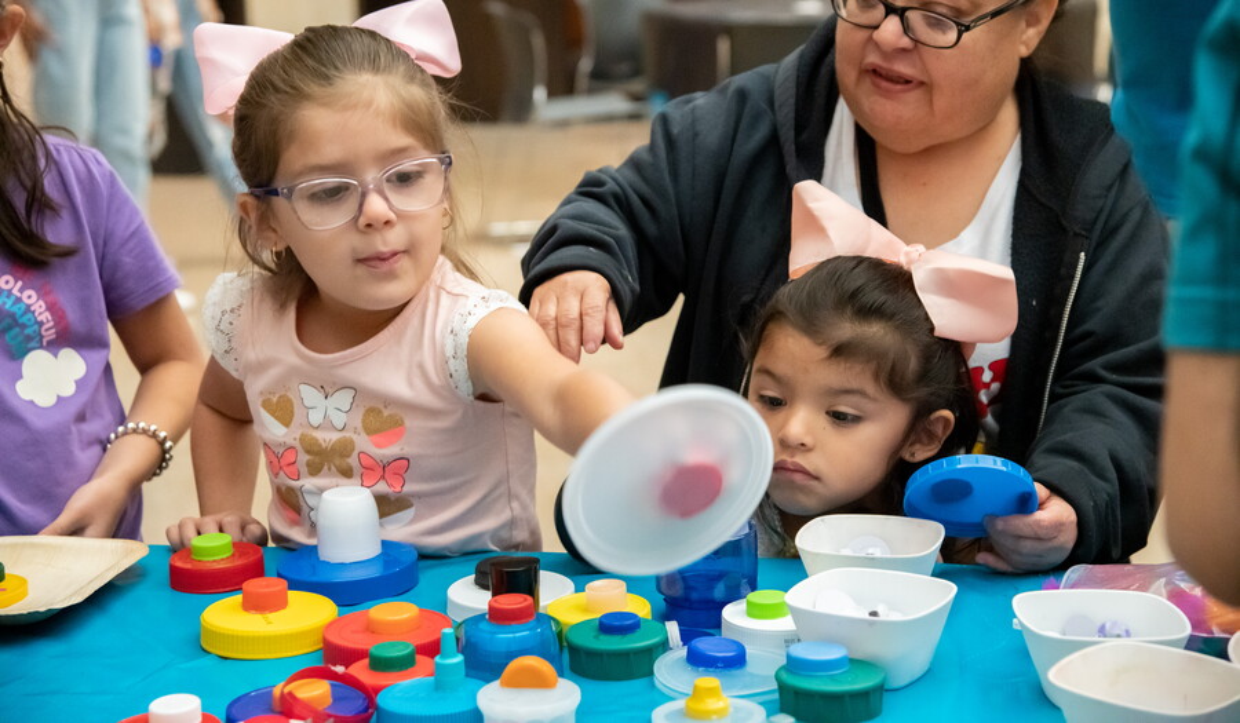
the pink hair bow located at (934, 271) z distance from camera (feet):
5
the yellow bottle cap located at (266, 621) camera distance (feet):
4
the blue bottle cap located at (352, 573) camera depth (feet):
5
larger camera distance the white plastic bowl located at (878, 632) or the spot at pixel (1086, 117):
spot at pixel (1086, 117)
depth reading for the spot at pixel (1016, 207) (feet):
6
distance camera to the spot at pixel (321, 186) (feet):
5
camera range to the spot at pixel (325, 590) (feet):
5
